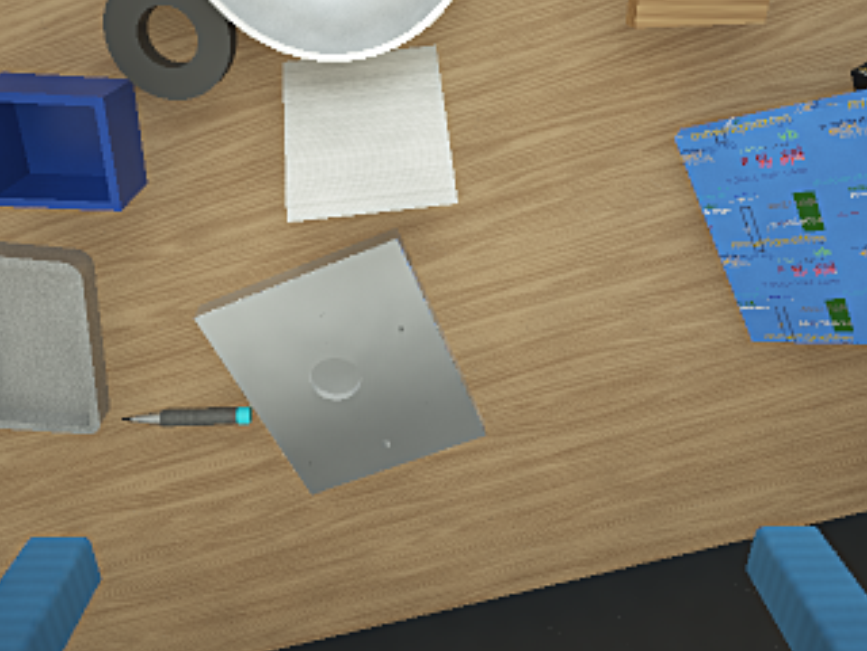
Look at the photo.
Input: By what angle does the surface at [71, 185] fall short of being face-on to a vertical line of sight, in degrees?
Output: 88
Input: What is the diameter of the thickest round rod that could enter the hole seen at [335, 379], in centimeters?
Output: 3.6
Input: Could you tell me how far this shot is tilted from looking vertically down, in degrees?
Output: 31
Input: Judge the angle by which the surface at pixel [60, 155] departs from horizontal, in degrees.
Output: 0
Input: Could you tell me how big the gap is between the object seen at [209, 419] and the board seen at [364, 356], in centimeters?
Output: 0.9
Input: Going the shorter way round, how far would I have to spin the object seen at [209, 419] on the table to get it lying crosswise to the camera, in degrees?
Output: 0
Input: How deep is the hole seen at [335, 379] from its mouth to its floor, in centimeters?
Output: 0.7
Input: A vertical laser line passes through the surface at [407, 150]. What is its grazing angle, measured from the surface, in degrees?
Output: 38
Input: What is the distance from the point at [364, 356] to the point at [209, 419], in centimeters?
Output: 12.9
